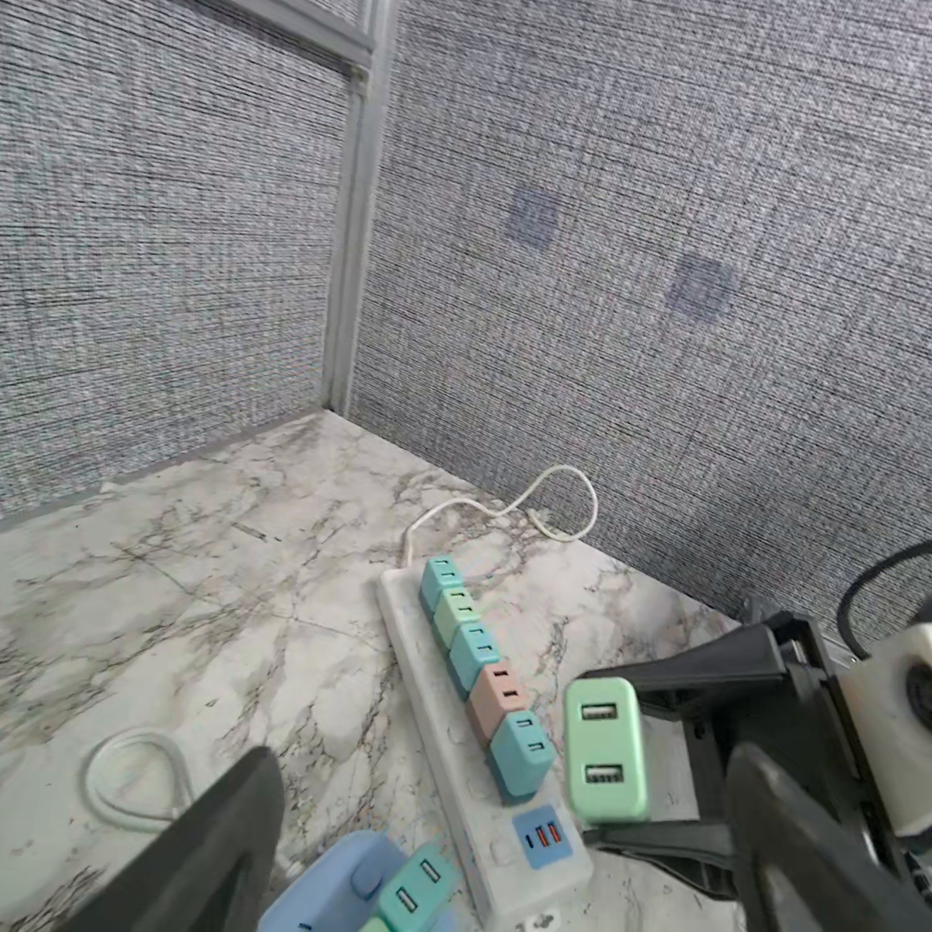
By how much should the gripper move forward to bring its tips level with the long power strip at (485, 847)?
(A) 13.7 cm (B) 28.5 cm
(A)
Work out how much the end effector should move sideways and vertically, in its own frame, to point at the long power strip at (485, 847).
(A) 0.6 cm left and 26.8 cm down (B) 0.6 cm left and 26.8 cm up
(A)
